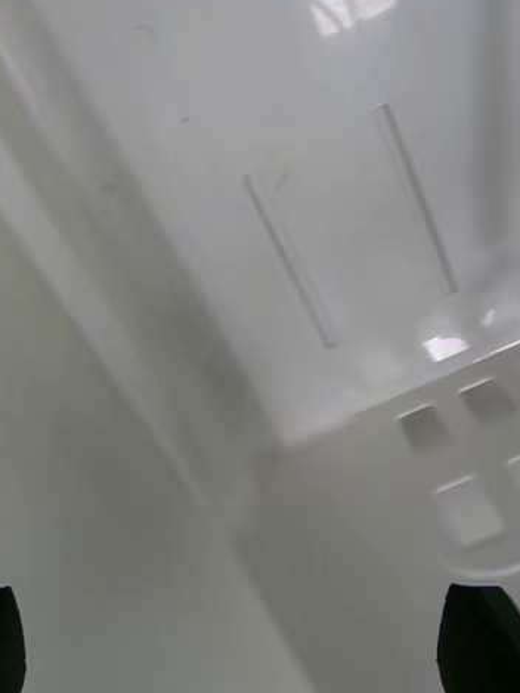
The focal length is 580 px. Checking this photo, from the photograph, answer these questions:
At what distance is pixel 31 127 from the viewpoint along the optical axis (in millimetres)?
187

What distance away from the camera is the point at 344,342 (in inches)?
9.02

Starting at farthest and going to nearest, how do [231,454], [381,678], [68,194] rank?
[231,454]
[68,194]
[381,678]

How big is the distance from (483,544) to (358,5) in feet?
0.551

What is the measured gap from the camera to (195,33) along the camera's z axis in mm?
173

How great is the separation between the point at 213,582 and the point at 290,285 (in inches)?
6.49

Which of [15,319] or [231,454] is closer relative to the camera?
[15,319]

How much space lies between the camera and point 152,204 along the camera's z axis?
19.8 centimetres

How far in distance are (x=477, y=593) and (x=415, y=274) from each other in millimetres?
137

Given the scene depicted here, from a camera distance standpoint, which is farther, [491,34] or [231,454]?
[231,454]

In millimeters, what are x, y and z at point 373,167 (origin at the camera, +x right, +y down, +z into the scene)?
(38, -61, 197)

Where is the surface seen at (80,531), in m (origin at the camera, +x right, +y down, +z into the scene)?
(-0.085, 0.087, 0.273)

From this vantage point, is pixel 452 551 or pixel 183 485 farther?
pixel 183 485

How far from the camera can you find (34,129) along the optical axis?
0.186 m

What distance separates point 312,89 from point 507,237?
0.088 metres

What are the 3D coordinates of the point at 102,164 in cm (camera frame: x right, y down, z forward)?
(-5.3, -6.2, 19.0)

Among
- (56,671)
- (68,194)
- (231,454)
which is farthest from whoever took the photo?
(56,671)

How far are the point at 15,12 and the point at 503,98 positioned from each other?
0.514 ft

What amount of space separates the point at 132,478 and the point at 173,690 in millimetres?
155

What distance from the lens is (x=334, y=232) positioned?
208 millimetres

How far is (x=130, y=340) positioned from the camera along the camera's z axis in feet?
0.748

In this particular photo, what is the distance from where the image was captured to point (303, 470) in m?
0.237

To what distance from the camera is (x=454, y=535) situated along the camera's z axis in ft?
0.628
